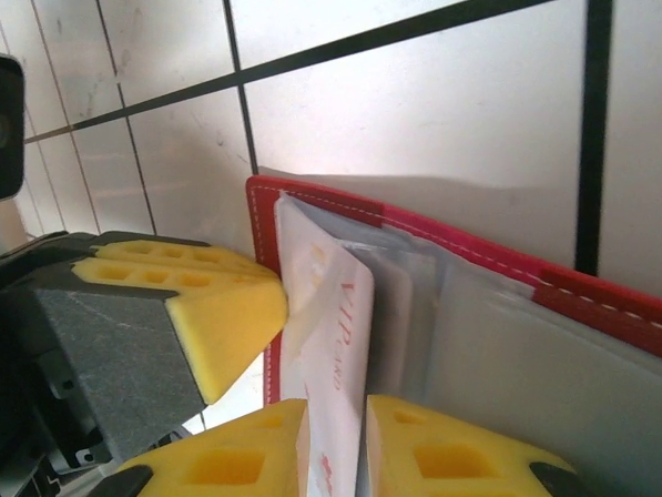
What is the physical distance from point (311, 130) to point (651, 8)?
7.7 cm

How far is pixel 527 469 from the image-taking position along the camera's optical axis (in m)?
0.061

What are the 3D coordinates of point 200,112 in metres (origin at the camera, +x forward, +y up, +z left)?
(0.160, 0.049, 0.048)

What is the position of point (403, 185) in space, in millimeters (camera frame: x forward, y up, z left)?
(104, 15, -17)

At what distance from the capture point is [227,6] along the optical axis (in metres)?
0.131

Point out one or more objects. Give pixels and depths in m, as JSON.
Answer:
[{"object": "pale credit card", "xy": [334, 321], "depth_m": 0.113}]

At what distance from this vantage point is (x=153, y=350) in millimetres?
118

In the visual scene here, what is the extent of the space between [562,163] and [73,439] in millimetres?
153

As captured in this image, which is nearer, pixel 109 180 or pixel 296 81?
pixel 296 81

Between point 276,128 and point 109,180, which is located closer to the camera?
point 276,128

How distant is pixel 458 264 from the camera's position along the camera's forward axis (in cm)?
9.5

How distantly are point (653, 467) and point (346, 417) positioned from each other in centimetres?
6.5

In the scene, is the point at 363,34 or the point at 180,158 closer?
the point at 363,34

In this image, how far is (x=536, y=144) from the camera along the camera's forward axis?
80 mm

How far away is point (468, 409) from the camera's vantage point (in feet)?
0.324

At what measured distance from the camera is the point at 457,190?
0.093m

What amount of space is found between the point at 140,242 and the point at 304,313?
0.070 m

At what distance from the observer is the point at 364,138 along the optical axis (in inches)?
4.24
